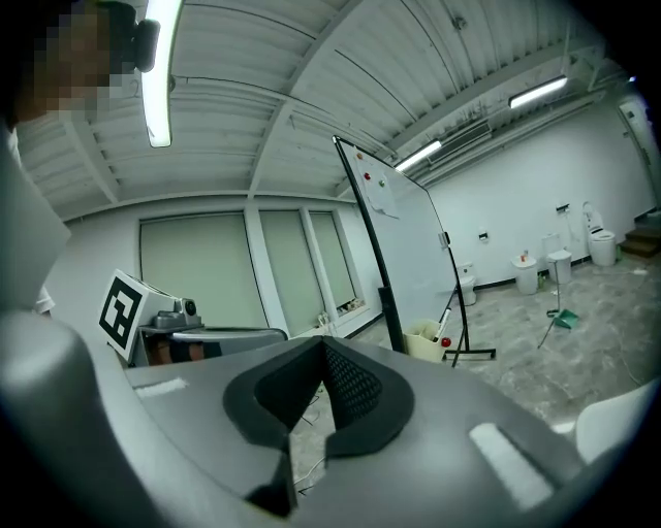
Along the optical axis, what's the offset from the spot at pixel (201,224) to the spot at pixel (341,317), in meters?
approximately 0.81 metres
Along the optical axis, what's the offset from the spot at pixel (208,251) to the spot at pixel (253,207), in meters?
approximately 0.35 metres
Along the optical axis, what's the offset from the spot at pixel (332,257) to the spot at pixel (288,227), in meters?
approximately -0.45 metres
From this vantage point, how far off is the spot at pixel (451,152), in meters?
approximately 2.01 metres
